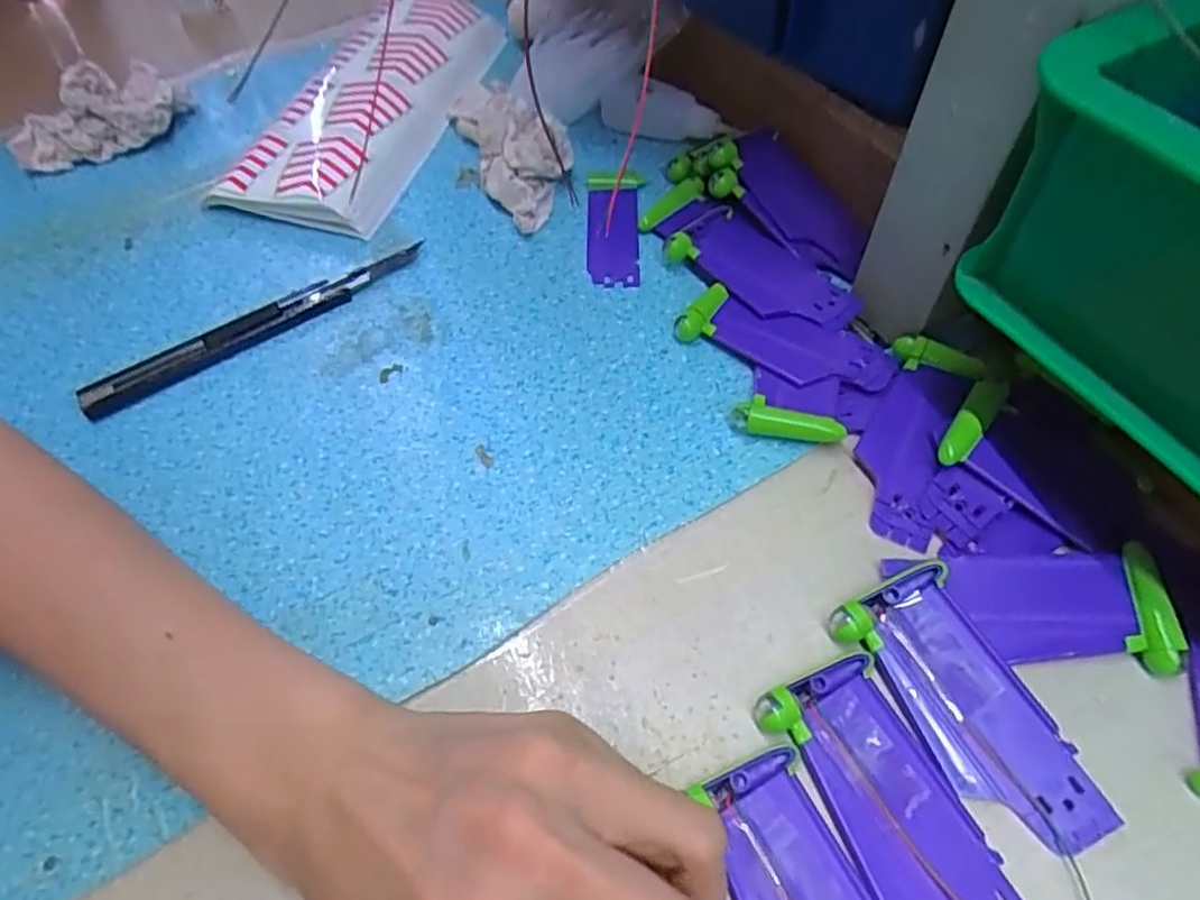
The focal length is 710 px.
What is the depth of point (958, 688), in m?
0.221
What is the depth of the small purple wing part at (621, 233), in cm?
36.2
